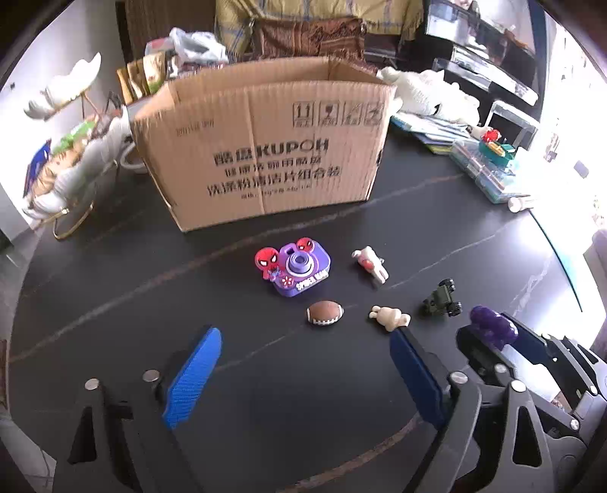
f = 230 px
Is the toy football at column 326, row 312's width under 3.3 cm? (yes/no)

yes

i need the depth for the dark toy truck at column 442, row 297

17.5 cm

How long is the toy football at column 326, row 312 in reality?

3.0 cm

